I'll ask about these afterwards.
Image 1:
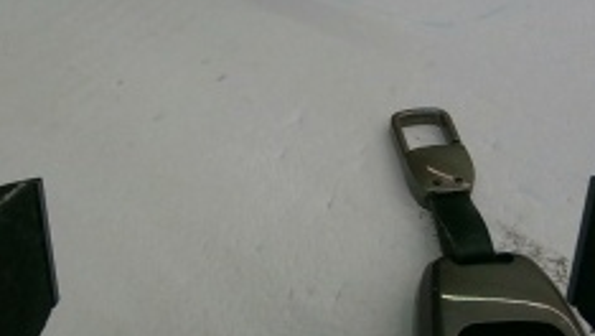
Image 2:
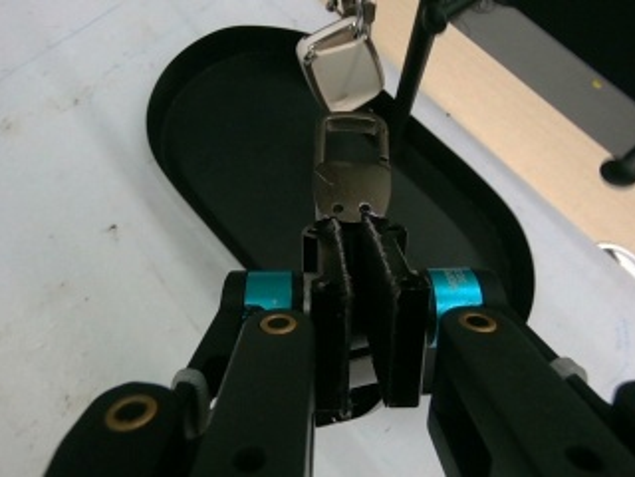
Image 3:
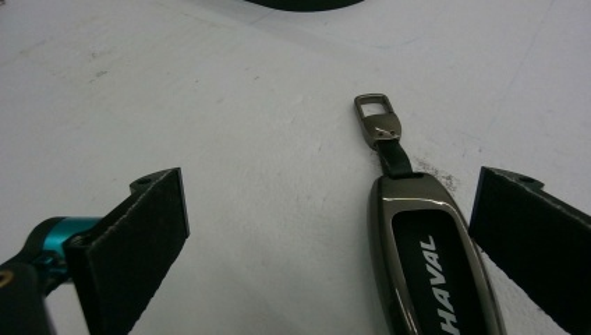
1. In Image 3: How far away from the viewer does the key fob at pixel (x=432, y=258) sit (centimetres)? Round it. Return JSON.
{"answer_cm": 12}
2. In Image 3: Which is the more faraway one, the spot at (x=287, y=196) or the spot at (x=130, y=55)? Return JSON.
{"answer": "spot at (x=130, y=55)"}
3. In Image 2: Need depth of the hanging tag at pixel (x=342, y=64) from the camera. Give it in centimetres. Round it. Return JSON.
{"answer_cm": 23}
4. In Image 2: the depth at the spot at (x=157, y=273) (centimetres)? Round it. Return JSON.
{"answer_cm": 29}
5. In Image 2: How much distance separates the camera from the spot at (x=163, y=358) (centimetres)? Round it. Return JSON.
{"answer_cm": 27}
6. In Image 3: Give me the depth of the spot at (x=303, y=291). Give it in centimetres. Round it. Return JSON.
{"answer_cm": 13}
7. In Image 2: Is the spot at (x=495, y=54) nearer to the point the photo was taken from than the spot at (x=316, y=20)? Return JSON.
{"answer": false}
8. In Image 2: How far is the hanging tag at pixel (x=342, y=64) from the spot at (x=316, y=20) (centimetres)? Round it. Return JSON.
{"answer_cm": 16}
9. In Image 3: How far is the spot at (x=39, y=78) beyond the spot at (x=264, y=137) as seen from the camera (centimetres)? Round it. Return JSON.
{"answer_cm": 6}
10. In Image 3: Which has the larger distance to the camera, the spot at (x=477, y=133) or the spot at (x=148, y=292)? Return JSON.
{"answer": "spot at (x=477, y=133)"}
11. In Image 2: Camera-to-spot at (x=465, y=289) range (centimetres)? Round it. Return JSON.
{"answer_cm": 9}
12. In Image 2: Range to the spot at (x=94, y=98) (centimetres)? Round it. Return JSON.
{"answer_cm": 33}
